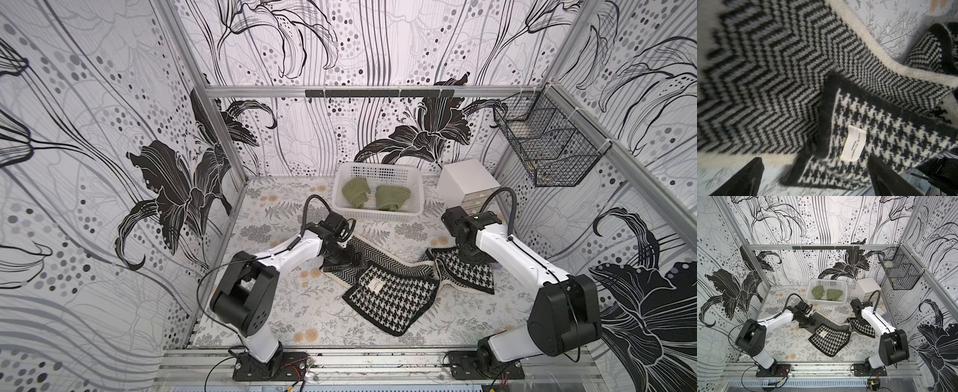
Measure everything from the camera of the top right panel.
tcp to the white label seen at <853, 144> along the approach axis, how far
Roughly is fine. Roughly 56 mm
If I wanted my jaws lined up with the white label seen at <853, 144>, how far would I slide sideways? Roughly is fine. Right 60 mm
